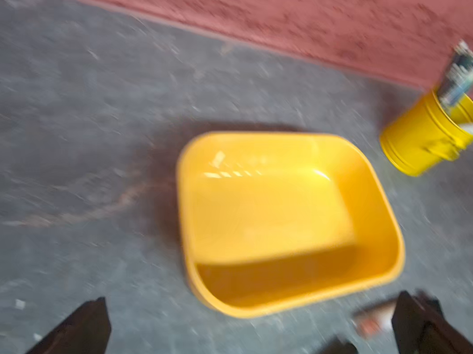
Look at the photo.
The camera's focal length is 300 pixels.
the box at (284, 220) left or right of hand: Right
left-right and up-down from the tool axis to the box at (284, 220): Right 1.6 inches, down 6.1 inches
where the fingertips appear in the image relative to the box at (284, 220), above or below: Below
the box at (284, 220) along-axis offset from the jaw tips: 8.9 inches
